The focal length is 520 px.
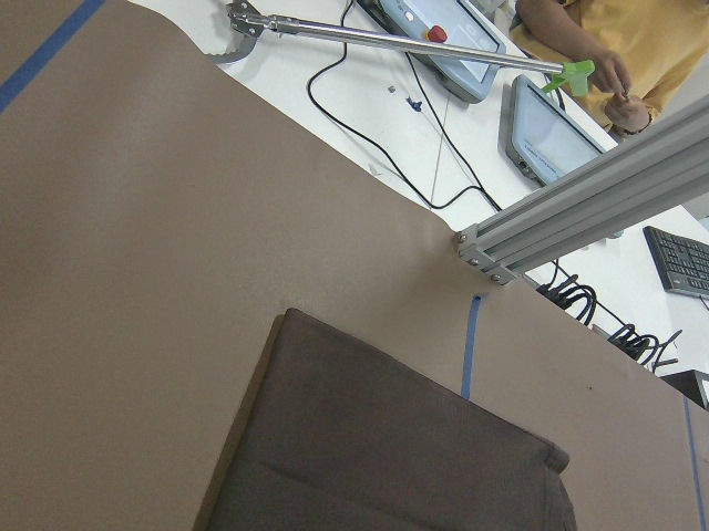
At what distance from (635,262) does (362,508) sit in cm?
87.2

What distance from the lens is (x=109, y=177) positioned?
33.2cm

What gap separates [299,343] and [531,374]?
266mm

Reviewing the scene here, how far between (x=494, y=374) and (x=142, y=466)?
318 mm

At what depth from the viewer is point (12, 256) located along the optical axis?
0.927ft

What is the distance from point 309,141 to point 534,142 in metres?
0.58

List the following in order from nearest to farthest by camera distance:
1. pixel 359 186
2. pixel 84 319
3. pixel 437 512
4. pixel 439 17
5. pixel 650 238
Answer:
pixel 84 319
pixel 437 512
pixel 359 186
pixel 439 17
pixel 650 238

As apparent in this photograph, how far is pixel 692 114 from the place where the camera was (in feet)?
1.20

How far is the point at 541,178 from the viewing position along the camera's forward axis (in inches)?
33.99

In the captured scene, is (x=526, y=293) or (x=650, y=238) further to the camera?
(x=650, y=238)

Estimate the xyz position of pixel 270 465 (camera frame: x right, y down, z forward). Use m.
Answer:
(-0.053, 0.124, 0.324)

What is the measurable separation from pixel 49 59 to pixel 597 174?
1.323ft

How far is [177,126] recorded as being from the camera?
376 millimetres

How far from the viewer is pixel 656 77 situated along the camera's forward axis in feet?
4.50

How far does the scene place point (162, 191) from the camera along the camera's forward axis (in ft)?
1.15

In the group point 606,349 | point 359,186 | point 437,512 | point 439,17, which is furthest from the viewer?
point 439,17

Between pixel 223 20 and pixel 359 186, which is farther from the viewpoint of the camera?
pixel 223 20

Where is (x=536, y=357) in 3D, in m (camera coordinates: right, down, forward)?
(0.187, 0.092, 0.531)

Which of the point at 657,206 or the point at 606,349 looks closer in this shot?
the point at 657,206

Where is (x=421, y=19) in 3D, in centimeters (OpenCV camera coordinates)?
(10.2, -38.4, 79.3)

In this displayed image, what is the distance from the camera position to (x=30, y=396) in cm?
26.4

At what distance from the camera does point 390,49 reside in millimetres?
774

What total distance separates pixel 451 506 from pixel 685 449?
1.393 feet
